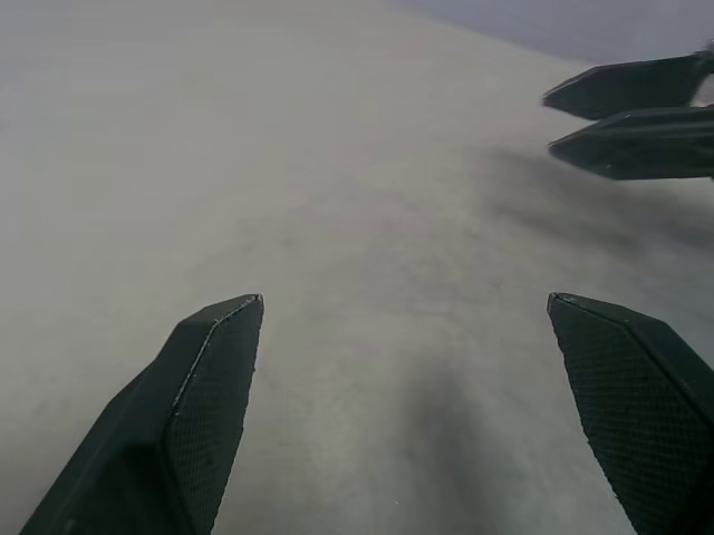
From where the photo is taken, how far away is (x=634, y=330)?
72mm

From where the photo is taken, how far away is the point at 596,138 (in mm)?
164

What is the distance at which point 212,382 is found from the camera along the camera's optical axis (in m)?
0.072

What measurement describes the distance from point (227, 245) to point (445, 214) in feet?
0.329

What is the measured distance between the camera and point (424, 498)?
0.111 metres

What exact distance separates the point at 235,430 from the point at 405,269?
0.350ft

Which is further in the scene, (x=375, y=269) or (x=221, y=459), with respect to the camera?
(x=375, y=269)

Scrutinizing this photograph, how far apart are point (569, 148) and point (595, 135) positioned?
0.043 ft

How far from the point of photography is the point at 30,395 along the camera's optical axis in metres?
0.113

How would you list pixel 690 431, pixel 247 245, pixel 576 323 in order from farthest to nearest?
pixel 247 245 > pixel 576 323 > pixel 690 431

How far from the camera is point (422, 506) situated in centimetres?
11.0

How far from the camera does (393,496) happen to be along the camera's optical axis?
0.111 metres

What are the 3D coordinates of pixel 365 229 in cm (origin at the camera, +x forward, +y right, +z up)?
(19.0, 0.4, 1.7)

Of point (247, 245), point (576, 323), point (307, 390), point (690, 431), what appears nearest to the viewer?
point (690, 431)

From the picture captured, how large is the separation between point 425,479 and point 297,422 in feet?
0.122

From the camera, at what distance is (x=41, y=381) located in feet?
0.380

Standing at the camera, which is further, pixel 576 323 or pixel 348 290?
pixel 348 290

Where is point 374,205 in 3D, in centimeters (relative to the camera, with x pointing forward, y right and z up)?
(20.3, 0.8, 2.9)

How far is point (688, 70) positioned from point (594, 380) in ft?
0.584

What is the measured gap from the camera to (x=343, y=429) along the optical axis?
0.398ft

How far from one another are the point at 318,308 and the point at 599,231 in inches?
5.77

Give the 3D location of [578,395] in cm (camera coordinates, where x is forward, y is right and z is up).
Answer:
(8.9, 4.5, -2.6)

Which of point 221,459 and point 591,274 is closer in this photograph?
point 221,459
